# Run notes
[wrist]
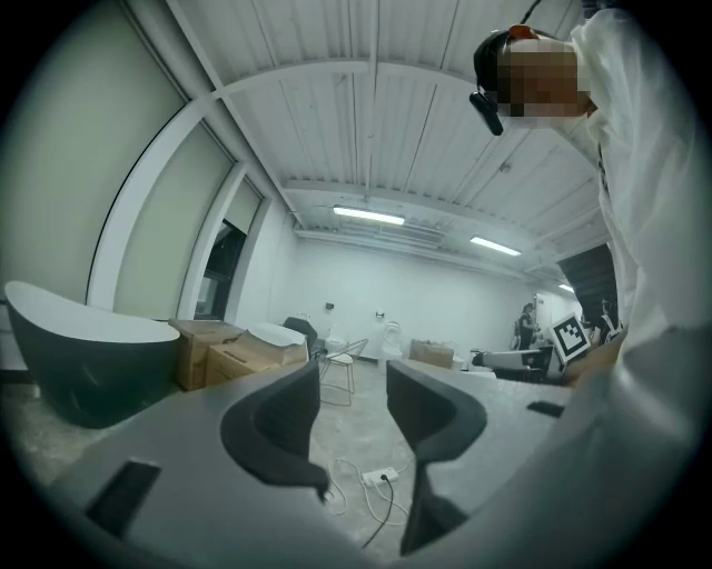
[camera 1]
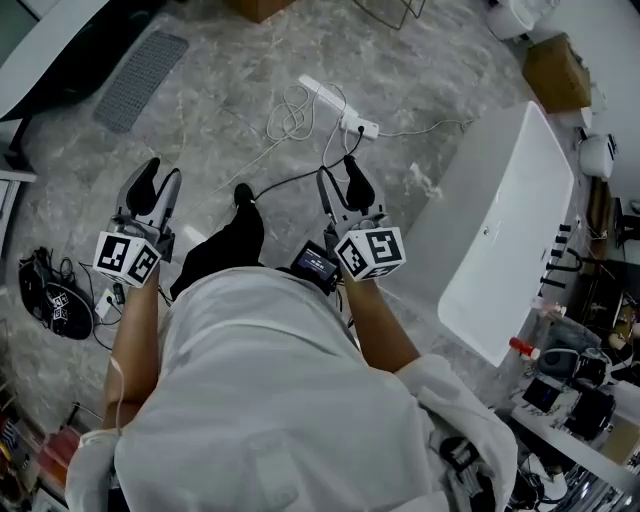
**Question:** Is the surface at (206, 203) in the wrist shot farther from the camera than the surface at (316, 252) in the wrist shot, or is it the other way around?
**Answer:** The surface at (316, 252) in the wrist shot is deeper.

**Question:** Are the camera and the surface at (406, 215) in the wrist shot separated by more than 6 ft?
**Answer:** Yes

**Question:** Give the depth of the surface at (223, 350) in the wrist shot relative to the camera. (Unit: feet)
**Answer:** Somewhere near 3.6 ft.

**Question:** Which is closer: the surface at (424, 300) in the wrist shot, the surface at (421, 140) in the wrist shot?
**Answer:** The surface at (421, 140) in the wrist shot is closer.

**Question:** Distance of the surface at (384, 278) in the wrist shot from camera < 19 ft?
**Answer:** Yes

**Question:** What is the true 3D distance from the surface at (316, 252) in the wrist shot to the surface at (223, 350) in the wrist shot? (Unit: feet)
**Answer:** That's roughly 9.8 ft.

